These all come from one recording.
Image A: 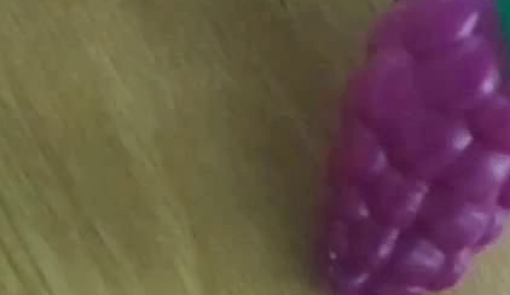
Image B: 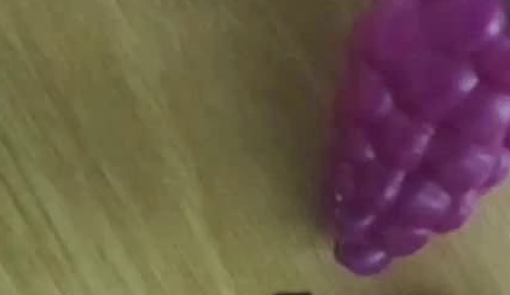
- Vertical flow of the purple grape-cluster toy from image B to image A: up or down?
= down
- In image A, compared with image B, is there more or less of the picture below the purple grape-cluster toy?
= less
